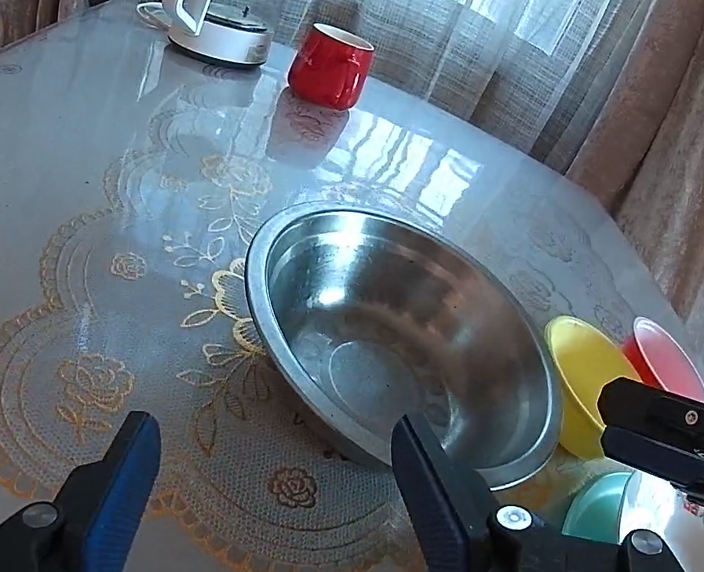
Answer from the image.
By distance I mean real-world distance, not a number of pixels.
The Euclidean distance from pixel (160, 55) to pixel (546, 107) measures 92 cm.
For pixel (529, 403) versus pixel (160, 55), the deeper object is pixel (160, 55).
From the lens, pixel (398, 143) is about 57 cm away.
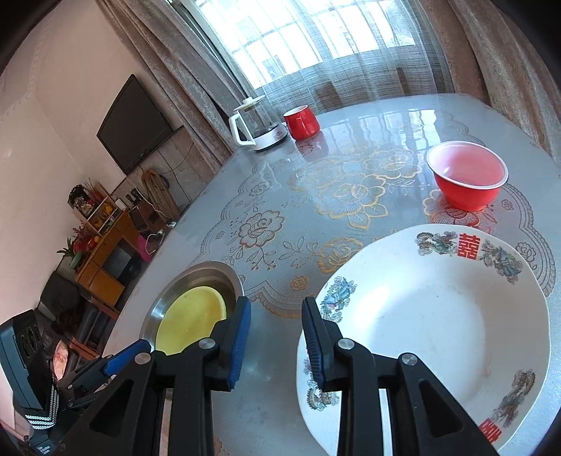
The Euclidean distance from pixel (173, 126) to pixel (214, 177) measures 95 cm.
For pixel (214, 177) versus pixel (173, 126), the deeper object is pixel (173, 126).
From the lens, pixel (204, 119) is about 106 cm away.
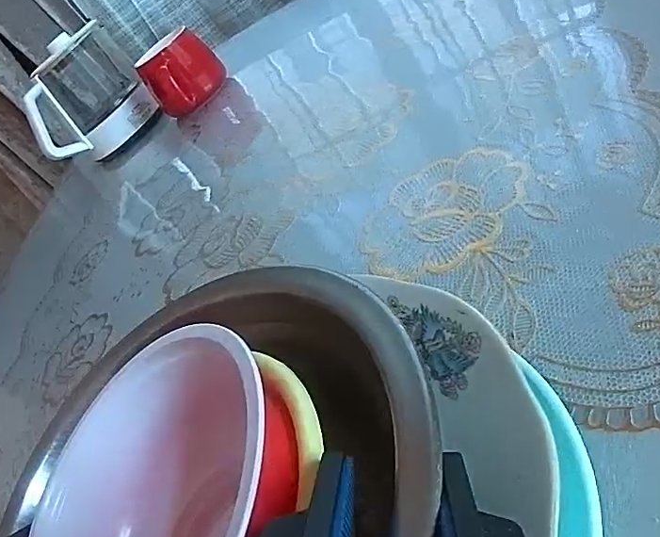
The Euclidean distance from pixel (632, 418) to pixel (341, 56) measures 45 cm.
For pixel (526, 258) versus pixel (28, 269), the deeper object is pixel (28, 269).
From the lens, pixel (341, 56) is about 53 cm away.
